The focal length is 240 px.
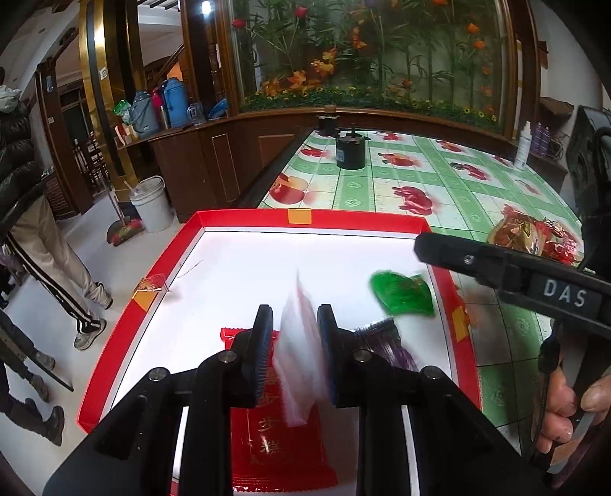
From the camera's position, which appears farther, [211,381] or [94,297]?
[94,297]

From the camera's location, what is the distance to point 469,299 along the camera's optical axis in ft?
0.601

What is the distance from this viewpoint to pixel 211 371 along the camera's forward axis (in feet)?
0.220

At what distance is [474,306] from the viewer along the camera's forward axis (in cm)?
17.6

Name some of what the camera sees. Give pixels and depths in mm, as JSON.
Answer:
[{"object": "red tray", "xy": [244, 219], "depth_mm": 262}, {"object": "red packet", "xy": [275, 439], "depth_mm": 98}, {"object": "black pot", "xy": [351, 152], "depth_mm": 395}, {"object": "white bucket", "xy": [151, 202], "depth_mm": 1562}, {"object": "purple packet", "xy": [385, 339], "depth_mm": 147}, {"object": "green packet", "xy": [401, 293], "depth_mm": 164}]

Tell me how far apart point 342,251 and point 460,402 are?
0.627 feet

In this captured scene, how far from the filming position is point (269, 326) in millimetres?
103

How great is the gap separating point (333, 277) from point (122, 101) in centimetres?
199.6

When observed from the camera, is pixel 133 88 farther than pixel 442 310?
Yes

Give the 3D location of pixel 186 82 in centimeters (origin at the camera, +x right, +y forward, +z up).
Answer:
(-70.9, 113.9, 110.7)

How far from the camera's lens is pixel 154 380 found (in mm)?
60

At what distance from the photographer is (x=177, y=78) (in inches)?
48.11

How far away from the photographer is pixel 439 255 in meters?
0.109

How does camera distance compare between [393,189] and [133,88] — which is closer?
[393,189]

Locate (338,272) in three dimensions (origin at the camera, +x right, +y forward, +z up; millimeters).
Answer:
(41, 213, -21)

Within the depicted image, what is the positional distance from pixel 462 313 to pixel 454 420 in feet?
0.374

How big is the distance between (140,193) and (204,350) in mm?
1881

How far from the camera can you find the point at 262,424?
0.104 meters
